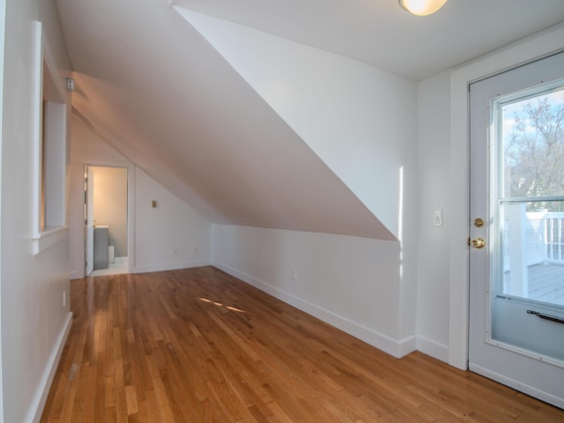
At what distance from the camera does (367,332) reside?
101 inches

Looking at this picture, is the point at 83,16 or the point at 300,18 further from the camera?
the point at 83,16

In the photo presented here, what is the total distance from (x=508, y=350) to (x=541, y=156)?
50.7 inches

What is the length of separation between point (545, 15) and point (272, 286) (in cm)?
353

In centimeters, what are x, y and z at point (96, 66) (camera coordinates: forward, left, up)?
(258, 172, 134)

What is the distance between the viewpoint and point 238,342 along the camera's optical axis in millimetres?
2505

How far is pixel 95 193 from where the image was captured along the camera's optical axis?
6.62 m

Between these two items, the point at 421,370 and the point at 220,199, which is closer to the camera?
the point at 421,370

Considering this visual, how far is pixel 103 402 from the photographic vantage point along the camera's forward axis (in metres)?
1.69

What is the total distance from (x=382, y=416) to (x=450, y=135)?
2009mm

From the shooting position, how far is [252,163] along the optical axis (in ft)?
8.67

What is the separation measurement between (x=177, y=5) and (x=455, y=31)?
164 cm

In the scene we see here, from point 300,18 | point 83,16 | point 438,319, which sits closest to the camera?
point 300,18

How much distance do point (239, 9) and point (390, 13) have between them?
83 centimetres

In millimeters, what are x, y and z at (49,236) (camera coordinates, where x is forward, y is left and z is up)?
(1740, 1461, -155)

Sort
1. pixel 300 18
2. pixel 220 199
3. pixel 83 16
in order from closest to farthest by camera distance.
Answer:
pixel 300 18 → pixel 83 16 → pixel 220 199

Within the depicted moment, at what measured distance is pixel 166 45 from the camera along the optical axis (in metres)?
1.85

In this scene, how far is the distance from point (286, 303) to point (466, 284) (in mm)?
2034

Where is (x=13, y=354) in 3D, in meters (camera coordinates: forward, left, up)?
(1.16, 1.13, -0.60)

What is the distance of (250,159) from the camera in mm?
2596

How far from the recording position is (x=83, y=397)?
1731 mm

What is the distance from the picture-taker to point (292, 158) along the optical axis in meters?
2.19

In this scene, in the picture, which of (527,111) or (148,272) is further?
(148,272)
